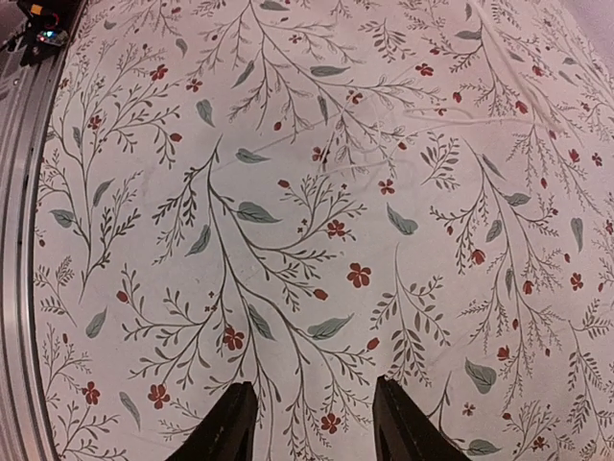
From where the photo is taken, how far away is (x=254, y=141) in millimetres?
245

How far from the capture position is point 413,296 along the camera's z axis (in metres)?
0.216

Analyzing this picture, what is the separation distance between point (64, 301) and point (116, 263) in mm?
62

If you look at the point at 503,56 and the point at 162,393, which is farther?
the point at 503,56

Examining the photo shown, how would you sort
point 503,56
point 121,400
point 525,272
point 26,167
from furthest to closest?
point 503,56 > point 26,167 > point 525,272 > point 121,400

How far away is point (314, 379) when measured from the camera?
0.664 feet

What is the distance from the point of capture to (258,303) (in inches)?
8.47

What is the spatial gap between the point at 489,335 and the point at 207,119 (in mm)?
278

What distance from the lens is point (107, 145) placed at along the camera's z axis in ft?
0.805

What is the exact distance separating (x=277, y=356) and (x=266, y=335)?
1.6 cm

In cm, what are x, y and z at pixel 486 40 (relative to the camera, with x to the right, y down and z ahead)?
(19.5, -20.5, 28.0)

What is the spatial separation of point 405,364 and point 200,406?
5.69 inches

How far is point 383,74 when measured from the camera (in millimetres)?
263

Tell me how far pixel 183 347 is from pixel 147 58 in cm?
27.2

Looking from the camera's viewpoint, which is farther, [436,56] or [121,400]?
[436,56]

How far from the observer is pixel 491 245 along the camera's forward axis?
22.5 cm

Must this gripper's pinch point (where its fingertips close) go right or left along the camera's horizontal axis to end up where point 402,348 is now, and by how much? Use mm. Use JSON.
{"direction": "right", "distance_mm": 63}

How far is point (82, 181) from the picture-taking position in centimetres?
23.7

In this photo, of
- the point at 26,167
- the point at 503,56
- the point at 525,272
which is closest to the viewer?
the point at 525,272

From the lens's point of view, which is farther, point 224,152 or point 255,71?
point 255,71

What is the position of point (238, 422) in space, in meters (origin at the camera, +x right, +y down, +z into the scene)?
(-0.021, 0.057, 0.083)

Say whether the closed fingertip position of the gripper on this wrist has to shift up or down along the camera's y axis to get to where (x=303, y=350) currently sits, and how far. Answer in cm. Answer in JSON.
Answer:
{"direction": "down", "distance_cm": 2.8}

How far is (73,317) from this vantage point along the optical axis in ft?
0.685

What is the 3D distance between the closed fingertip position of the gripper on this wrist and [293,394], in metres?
0.122

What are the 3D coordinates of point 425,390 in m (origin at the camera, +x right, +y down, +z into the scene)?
(0.082, 0.113, 0.199)

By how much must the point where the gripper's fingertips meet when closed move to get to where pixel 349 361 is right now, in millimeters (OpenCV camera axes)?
(26, 37, 112)

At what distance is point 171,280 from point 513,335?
0.259 meters
